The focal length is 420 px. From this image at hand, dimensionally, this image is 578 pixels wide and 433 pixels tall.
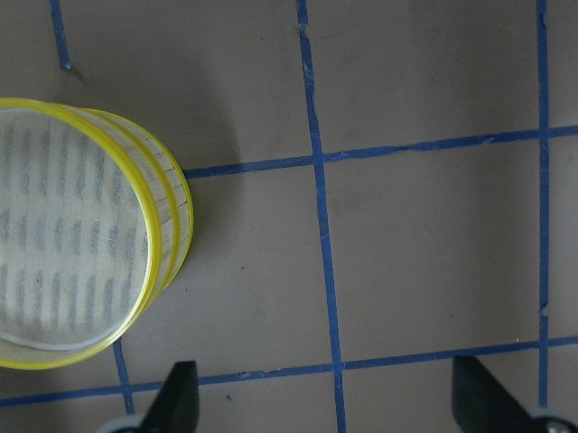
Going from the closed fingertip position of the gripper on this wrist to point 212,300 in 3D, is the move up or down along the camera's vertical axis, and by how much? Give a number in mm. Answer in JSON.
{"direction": "down", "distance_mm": 37}

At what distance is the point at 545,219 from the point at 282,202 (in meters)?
0.286

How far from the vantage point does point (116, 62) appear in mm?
424

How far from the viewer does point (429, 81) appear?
42.7 cm

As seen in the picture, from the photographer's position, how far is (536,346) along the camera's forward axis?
0.482 meters

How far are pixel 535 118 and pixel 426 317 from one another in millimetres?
241

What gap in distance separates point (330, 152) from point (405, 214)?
0.104m

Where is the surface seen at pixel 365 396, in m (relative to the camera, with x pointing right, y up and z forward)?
(0.087, -0.211, 0.492)

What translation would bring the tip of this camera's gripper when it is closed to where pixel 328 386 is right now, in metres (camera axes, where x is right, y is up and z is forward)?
(0.032, -0.141, 0.329)

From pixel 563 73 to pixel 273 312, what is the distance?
39.5 cm

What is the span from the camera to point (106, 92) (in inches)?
16.90

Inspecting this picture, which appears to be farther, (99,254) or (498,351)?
(498,351)

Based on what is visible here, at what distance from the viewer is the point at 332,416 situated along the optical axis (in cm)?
49.6

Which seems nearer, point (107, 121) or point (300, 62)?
point (107, 121)

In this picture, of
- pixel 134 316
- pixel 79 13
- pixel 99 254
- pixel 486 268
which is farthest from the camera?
pixel 486 268

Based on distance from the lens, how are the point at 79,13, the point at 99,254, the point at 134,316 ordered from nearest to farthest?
the point at 134,316 < the point at 99,254 < the point at 79,13

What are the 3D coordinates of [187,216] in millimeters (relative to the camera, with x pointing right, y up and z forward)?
(-104, 0, 424)

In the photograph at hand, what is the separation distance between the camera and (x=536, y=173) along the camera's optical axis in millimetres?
444

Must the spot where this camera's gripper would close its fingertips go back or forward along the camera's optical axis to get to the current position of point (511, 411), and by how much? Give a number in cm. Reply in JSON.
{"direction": "back", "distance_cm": 5.0}

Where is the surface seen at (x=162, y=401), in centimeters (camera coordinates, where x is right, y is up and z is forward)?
(-3.6, -5.2, 11.8)

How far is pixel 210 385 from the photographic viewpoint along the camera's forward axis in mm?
488

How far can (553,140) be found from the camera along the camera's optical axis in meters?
0.438

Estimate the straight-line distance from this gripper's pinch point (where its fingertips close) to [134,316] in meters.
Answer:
0.235

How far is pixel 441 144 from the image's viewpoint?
0.437 m

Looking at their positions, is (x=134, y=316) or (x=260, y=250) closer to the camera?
(x=134, y=316)

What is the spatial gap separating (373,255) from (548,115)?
0.232m

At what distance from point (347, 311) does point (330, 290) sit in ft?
0.104
